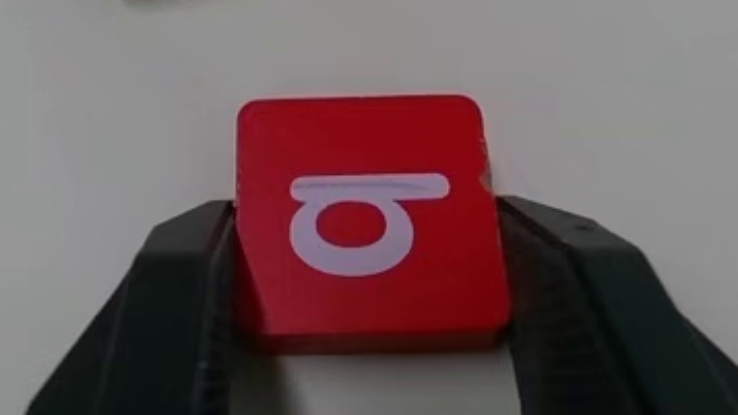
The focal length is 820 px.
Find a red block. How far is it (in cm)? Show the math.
Pixel: (369, 228)
Opposite edges: (239, 226), (497, 221)
Apparent size = √((497 - 239)² + (226 - 221)²) = 258 px
Actual size ≈ 3.0 cm
Distance = focal length · actual size / apparent size = 820 · 3.0 / 258 = 9.5 cm
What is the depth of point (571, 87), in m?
0.121
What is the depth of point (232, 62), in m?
0.124
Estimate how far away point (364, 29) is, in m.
0.126
